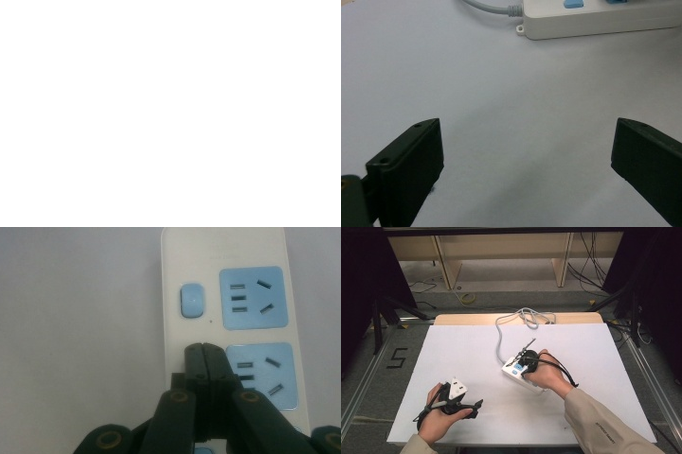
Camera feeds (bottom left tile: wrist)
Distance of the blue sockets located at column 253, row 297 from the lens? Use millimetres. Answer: Somewhere near 116 mm.
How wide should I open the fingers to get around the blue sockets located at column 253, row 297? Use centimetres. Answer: roughly 3.4 cm
